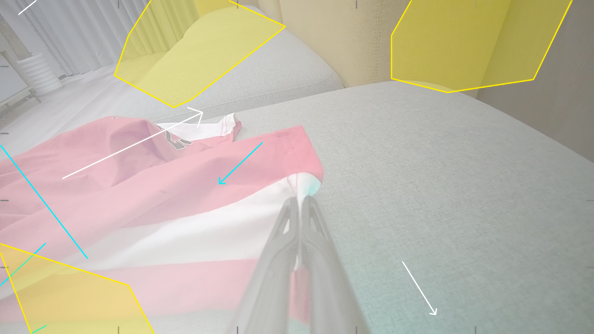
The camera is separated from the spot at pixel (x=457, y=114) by 26.7 cm.
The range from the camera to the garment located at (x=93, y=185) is 18.5 cm.
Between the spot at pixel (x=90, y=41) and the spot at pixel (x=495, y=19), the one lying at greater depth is the spot at pixel (x=90, y=41).
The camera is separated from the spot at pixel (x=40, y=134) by 144.7 cm.
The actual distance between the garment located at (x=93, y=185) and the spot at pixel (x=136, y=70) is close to 290.3 cm.
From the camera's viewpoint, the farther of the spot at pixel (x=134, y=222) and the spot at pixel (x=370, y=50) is the spot at pixel (x=370, y=50).
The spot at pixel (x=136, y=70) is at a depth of 234.3 cm.
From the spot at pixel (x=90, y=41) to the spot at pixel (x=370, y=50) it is 379.0 cm.
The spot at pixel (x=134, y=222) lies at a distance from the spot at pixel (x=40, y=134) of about 209.9 cm.
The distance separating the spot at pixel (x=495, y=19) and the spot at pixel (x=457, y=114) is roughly 34.5 cm.
